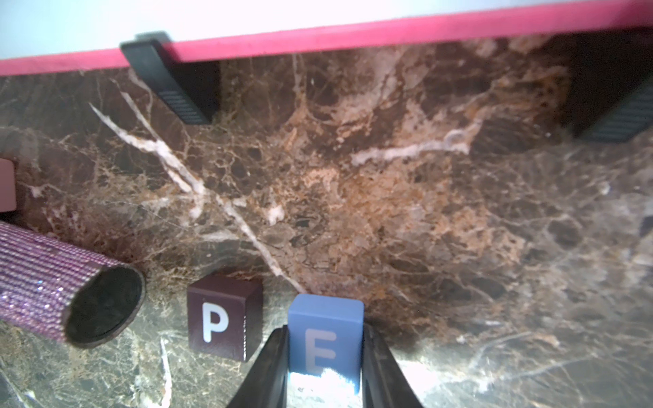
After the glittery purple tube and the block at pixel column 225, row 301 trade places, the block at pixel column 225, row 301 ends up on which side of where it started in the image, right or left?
Left.

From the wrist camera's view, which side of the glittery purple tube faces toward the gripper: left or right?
Right.

